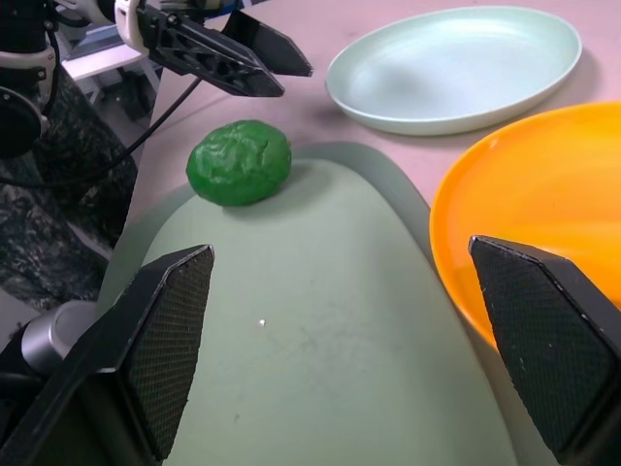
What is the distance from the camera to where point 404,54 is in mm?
364

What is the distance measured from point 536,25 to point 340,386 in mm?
328

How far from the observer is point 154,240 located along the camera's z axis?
0.268 m

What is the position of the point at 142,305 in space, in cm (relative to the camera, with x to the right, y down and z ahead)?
(-2.9, 1.3, 6.7)

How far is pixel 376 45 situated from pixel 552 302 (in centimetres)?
36.6

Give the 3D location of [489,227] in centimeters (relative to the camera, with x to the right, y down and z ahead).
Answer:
(9.6, -0.3, 19.8)

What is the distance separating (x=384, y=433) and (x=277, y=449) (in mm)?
44

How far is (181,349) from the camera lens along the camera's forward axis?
77 millimetres

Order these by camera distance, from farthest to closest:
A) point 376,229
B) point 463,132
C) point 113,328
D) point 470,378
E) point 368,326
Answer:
point 463,132
point 376,229
point 368,326
point 470,378
point 113,328

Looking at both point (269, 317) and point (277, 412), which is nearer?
point (277, 412)

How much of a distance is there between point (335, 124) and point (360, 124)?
0.072ft

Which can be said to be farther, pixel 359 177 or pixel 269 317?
pixel 359 177

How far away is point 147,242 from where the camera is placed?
0.272m

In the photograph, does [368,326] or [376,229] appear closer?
[368,326]

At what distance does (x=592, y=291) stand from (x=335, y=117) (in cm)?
27.8

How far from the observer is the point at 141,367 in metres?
0.061

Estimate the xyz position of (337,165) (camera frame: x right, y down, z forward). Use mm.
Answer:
(22, -47, 267)

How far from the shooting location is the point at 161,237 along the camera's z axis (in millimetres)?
268

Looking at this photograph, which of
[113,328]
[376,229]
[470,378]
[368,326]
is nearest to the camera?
[113,328]

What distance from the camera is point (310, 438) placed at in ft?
0.504

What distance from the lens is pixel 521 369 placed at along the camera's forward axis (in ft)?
0.258

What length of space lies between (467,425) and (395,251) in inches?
3.52

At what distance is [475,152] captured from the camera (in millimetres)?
219
